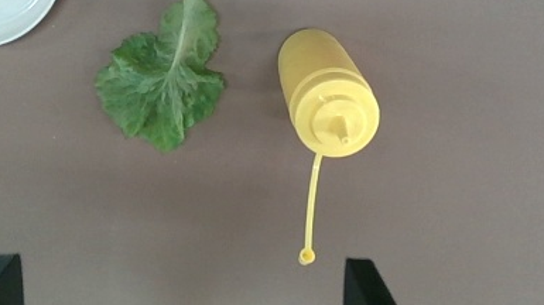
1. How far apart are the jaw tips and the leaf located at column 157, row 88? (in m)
Approximately 0.389 metres.
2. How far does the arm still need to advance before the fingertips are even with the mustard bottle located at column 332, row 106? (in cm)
That'd be 22.3 centimetres.
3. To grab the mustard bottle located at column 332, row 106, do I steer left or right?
I'm going with right.
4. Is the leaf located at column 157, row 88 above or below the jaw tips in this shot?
In the shot, the leaf located at column 157, row 88 is above the jaw tips.
